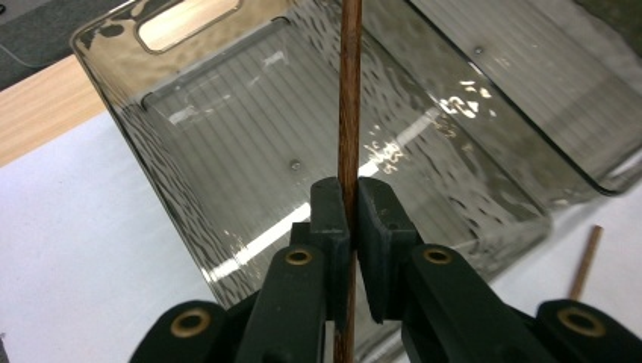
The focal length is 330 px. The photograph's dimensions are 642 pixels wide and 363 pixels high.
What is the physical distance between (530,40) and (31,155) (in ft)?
1.40

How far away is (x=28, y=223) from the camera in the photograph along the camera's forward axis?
0.25 metres

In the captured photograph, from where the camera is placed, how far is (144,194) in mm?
250

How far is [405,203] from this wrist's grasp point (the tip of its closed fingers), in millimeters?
137

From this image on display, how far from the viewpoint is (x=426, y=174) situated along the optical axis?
0.24 meters

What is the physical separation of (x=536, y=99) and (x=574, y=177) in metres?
0.12

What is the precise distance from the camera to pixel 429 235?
23.3 centimetres

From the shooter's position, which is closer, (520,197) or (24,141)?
(520,197)

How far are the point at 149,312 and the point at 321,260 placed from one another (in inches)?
8.31

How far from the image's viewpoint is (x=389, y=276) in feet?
0.24

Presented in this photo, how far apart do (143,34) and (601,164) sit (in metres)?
0.36

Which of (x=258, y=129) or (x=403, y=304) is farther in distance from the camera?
(x=258, y=129)

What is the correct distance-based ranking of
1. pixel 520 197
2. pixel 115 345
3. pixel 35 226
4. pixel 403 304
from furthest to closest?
pixel 35 226, pixel 115 345, pixel 520 197, pixel 403 304

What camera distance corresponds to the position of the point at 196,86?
278 millimetres

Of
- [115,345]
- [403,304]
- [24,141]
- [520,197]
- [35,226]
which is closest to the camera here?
[403,304]

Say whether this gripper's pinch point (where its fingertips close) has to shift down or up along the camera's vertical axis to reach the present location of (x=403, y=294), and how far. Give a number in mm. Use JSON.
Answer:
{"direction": "down", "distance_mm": 17}

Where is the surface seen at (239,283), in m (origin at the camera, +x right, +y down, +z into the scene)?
(-0.055, 0.069, 0.223)

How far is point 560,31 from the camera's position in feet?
0.93

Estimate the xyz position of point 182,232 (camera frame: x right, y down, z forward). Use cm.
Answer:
(-6.8, 2.5, 16.2)

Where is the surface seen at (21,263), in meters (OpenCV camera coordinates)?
(-0.217, 0.060, 0.236)

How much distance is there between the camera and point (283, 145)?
0.26 m

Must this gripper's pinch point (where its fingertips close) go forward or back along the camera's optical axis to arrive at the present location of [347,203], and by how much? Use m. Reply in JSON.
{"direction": "back", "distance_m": 0.023}

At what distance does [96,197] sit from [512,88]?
0.34 m

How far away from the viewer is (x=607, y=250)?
8.96 inches

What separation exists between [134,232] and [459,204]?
0.775 ft

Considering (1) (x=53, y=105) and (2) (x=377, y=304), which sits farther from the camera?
(1) (x=53, y=105)

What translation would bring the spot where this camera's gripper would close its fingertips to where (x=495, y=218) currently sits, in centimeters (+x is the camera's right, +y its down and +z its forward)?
(9.9, 1.5, 9.0)
